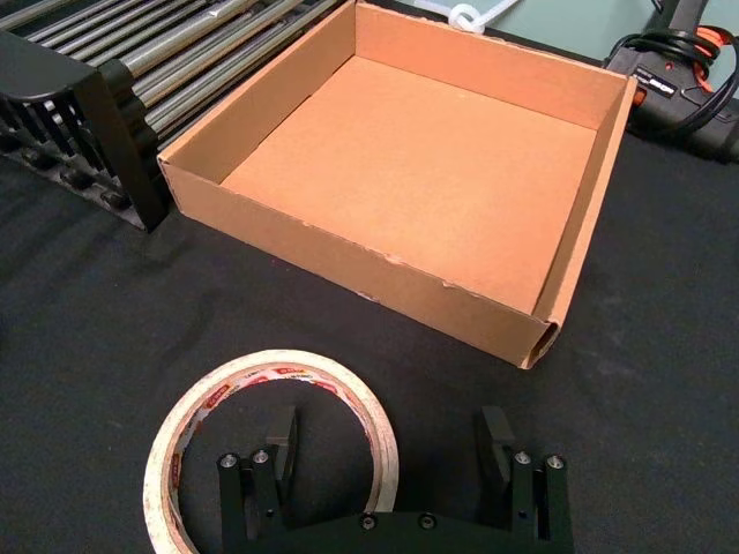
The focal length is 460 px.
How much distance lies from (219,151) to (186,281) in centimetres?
7.8

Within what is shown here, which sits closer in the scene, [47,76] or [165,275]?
[47,76]

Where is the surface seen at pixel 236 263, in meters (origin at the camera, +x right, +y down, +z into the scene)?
(-0.069, -0.010, 0.232)

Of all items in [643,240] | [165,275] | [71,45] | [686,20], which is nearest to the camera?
[165,275]

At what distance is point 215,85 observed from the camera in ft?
0.812

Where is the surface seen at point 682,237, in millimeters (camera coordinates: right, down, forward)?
(173, -26, 251)

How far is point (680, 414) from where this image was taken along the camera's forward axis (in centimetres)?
19.1

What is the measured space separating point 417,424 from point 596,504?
73mm

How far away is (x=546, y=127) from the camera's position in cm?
30.4

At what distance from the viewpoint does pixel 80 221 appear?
0.247m

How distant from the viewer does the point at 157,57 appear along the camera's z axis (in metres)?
0.208

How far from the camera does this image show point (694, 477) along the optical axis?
177mm

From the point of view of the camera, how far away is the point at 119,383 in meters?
0.193

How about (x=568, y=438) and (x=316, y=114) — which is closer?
(x=568, y=438)

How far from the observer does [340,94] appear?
320 mm

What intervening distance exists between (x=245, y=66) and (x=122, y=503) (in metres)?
0.230

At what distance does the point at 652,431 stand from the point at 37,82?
0.921 feet

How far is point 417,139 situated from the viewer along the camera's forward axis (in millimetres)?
293

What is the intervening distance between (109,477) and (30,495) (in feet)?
0.089

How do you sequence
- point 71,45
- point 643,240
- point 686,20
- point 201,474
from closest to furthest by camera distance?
point 201,474 → point 643,240 → point 686,20 → point 71,45

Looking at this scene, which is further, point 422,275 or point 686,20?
point 686,20

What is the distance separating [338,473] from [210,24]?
22.2 centimetres

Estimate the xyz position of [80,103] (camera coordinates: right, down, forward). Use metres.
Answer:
(-0.115, -0.072, 0.178)
